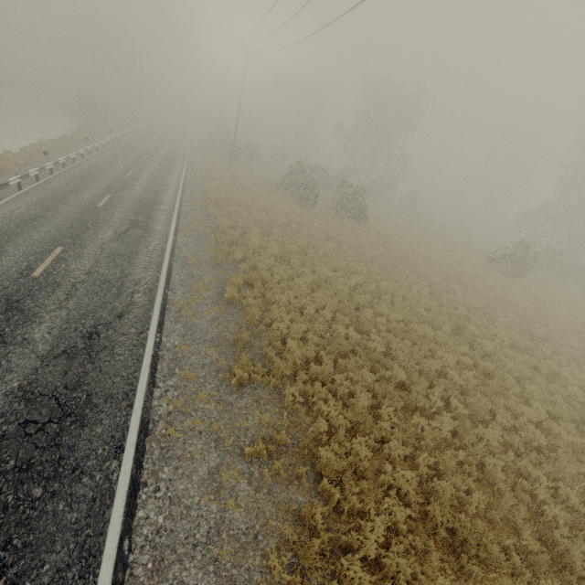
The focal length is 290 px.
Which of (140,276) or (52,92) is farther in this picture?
(52,92)

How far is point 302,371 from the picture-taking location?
8.94 m

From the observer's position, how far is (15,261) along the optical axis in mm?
9570

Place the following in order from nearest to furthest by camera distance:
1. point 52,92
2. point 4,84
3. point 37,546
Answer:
point 37,546 → point 4,84 → point 52,92

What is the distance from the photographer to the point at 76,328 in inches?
305

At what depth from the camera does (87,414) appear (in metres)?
5.92

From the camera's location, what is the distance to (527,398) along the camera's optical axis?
10078mm

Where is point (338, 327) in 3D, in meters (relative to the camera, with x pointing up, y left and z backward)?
(-1.26, -1.66, -10.50)

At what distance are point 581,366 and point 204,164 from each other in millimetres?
34888

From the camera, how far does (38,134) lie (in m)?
29.5

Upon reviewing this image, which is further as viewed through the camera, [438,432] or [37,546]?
[438,432]

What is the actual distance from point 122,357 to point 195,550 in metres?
4.55

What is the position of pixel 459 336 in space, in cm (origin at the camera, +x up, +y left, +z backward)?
(-186, -700, -1227)

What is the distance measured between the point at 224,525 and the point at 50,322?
21.9 ft

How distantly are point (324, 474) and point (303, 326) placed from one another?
491 centimetres

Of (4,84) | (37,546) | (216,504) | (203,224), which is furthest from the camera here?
(4,84)

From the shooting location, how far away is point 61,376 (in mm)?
6484

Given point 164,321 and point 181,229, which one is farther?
point 181,229

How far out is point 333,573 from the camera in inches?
191

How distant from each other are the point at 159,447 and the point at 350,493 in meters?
4.00
